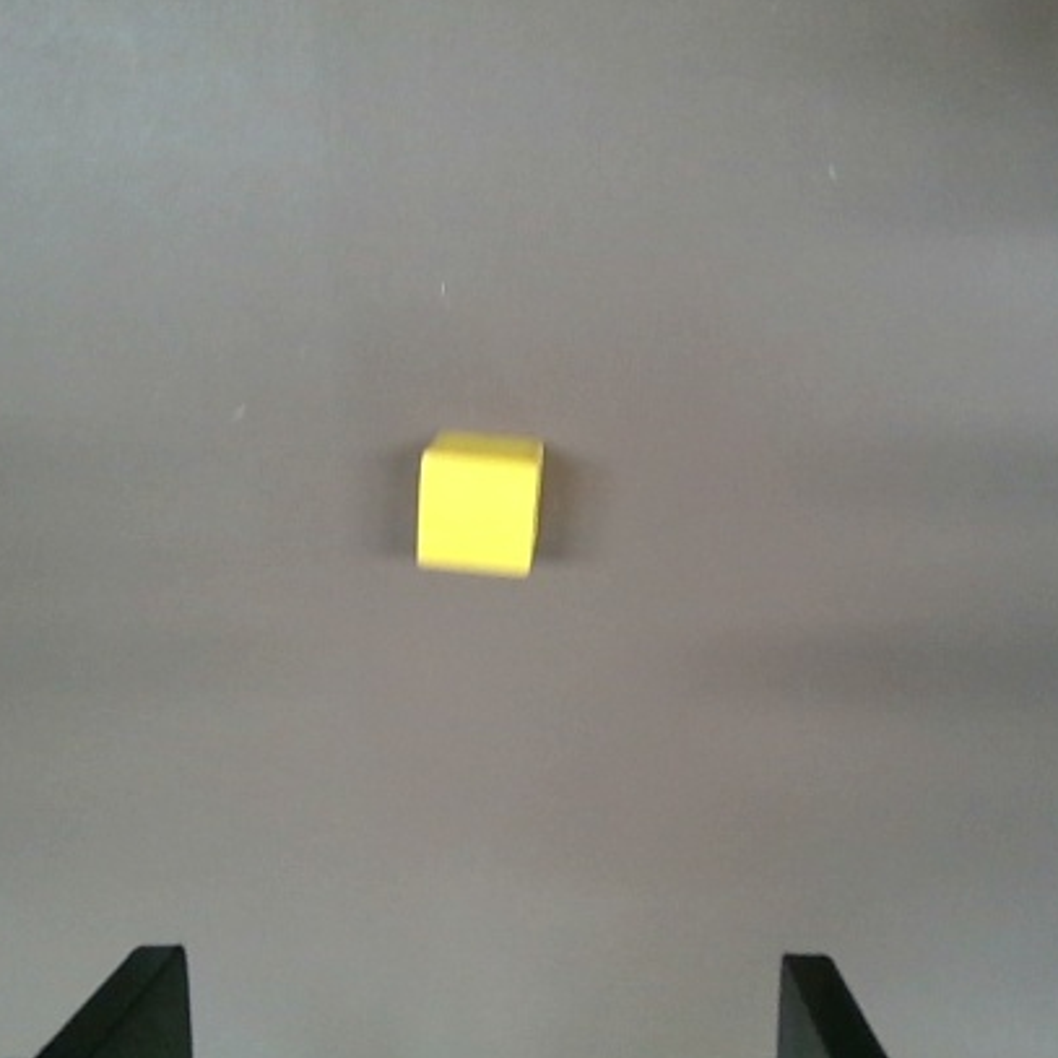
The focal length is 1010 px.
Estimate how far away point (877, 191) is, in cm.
42.5
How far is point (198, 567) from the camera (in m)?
0.50
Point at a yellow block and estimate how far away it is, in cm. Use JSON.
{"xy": [482, 479], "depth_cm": 42.5}
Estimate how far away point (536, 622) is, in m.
0.50
